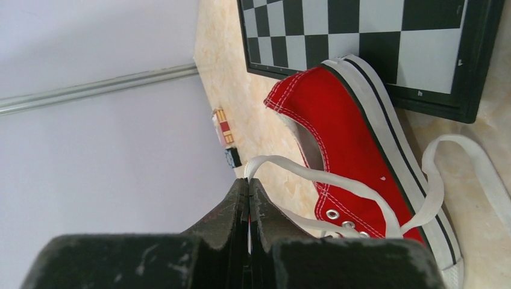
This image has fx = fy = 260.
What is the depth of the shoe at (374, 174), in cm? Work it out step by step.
Physical size ~ 17.2 cm
Edges: (268, 96), (453, 232)
Size in pixels = sqrt((453 - 268)**2 + (232 - 96)**2) = 230 px
Depth = focal length * physical size / size in pixels = 260 * 17.2 / 230 = 19.4 cm
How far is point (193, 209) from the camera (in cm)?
75.6
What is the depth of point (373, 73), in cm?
18.4
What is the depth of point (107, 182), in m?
0.711
